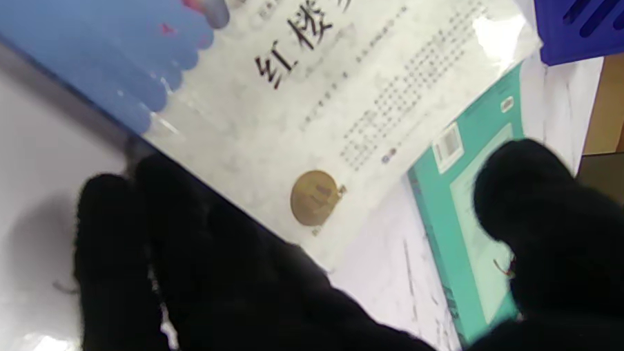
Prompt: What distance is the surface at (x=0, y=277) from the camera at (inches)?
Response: I'd say 3.9 in.

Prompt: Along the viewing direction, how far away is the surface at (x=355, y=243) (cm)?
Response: About 19.7 cm from the camera.

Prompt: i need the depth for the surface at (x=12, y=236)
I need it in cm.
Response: The depth is 10.2 cm.

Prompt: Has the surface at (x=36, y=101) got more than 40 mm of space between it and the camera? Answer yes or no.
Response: yes

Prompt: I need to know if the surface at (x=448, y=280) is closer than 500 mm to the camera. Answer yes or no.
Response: yes

